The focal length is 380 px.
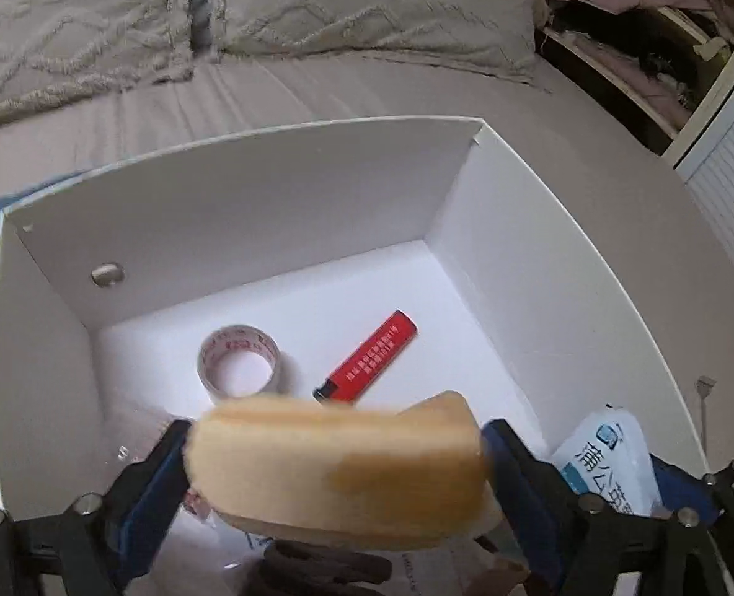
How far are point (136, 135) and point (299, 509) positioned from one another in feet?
1.30

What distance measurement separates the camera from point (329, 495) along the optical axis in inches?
3.28

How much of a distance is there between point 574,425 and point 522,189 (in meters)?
0.14

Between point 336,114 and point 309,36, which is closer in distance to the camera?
point 336,114

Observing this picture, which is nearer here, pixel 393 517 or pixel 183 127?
pixel 393 517

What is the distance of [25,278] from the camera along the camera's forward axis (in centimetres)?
11.5

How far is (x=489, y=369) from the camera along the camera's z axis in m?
0.25

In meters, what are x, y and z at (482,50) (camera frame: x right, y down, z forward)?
(0.225, -0.466, 0.583)

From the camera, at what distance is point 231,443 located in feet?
0.28

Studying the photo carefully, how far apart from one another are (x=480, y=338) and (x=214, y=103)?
377 mm

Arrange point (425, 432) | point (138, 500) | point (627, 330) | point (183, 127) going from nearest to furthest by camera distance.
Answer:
1. point (138, 500)
2. point (425, 432)
3. point (627, 330)
4. point (183, 127)

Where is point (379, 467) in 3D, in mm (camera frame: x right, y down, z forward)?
(3, 41, 85)

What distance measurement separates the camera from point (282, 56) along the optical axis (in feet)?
1.52

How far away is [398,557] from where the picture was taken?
0.548 ft

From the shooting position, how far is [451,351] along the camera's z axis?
0.814 ft

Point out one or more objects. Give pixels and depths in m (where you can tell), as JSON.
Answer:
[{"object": "white box", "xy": [241, 193], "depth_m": 0.176}, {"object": "red lighter", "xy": [369, 358], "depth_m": 0.219}, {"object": "clear tape roll", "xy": [241, 361]}, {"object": "tan sponge-like block", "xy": [340, 465], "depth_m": 0.085}]

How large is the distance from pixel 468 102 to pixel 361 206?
0.41 m

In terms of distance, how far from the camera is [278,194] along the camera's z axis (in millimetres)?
188
